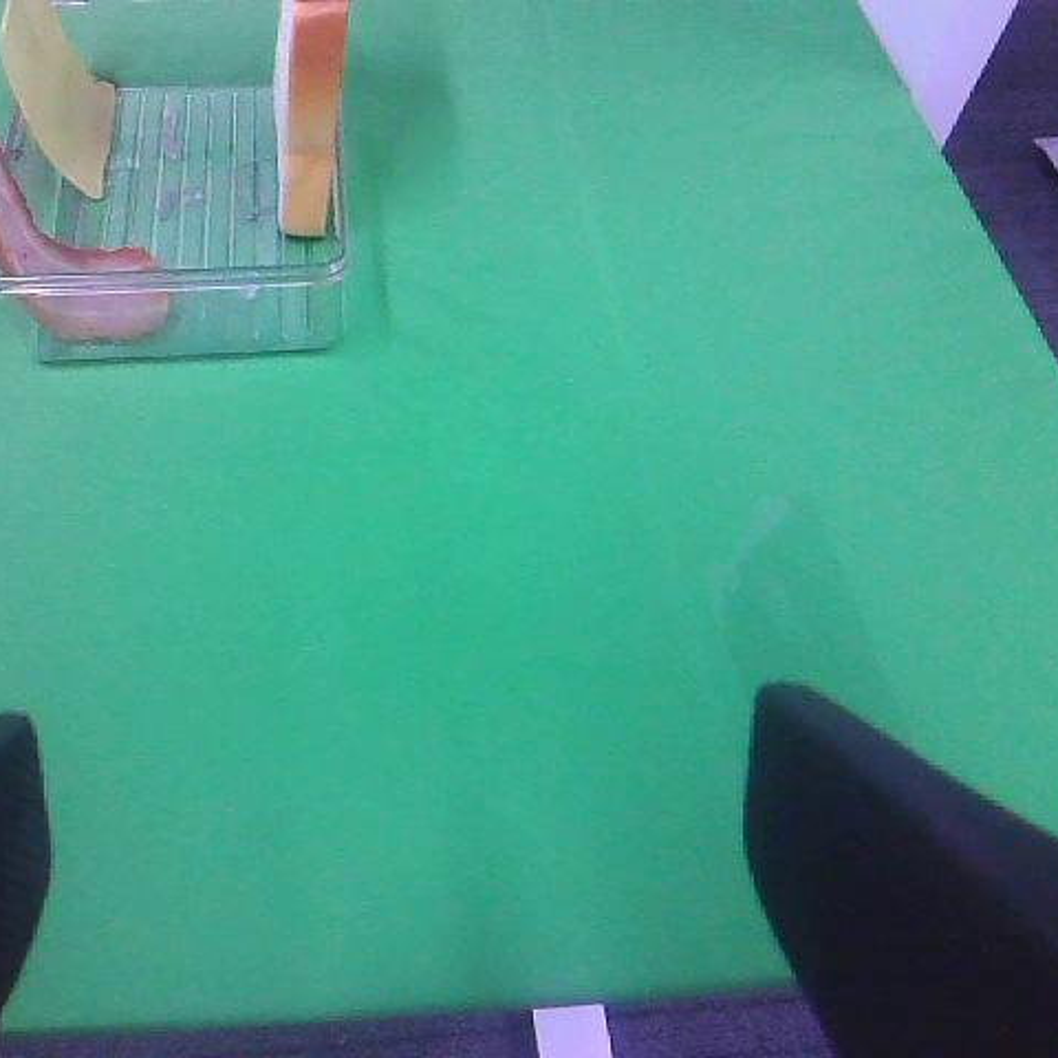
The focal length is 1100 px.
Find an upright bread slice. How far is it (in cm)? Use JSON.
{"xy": [309, 113], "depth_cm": 41.8}
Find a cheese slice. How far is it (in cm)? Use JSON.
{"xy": [54, 100], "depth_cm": 46.9}
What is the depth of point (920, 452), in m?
0.41
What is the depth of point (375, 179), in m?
0.50
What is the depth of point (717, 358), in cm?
43.9
